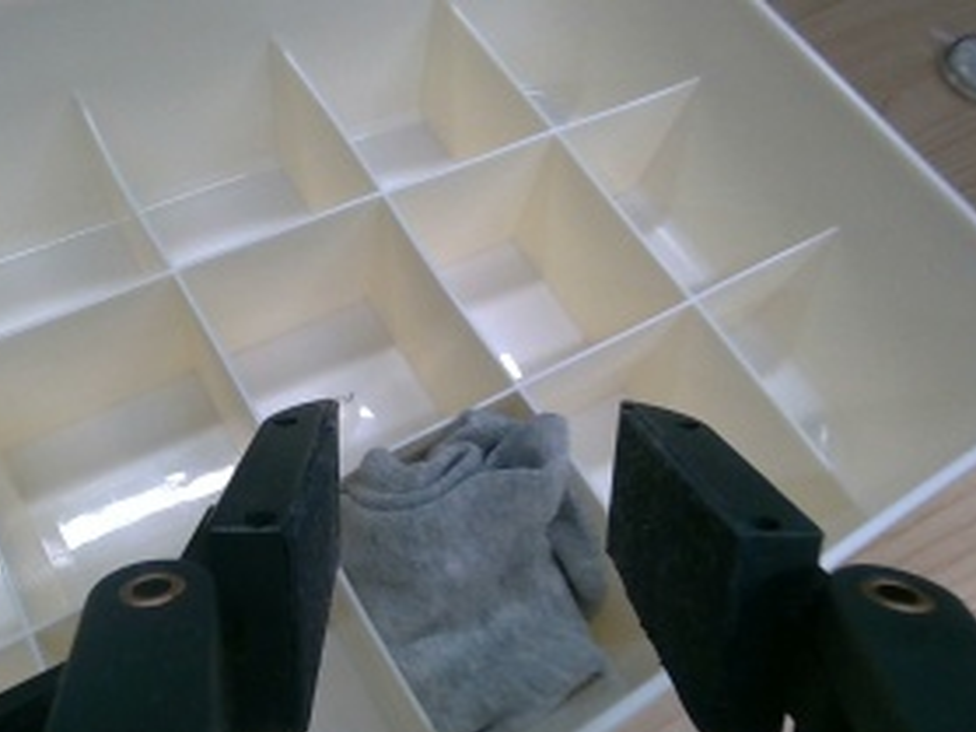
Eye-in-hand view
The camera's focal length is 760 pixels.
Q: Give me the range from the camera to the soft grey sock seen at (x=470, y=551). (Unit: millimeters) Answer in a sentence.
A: The camera sees the soft grey sock seen at (x=470, y=551) at a depth of 158 millimeters.
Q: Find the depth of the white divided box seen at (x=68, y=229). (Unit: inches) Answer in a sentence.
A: Relative to the camera, the white divided box seen at (x=68, y=229) sits at a depth of 9.3 inches.
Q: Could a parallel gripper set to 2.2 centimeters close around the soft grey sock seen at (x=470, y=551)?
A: nope
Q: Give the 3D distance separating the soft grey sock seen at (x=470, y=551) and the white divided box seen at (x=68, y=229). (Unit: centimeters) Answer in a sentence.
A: Measured point to point, the soft grey sock seen at (x=470, y=551) and the white divided box seen at (x=68, y=229) are 16.7 centimeters apart.
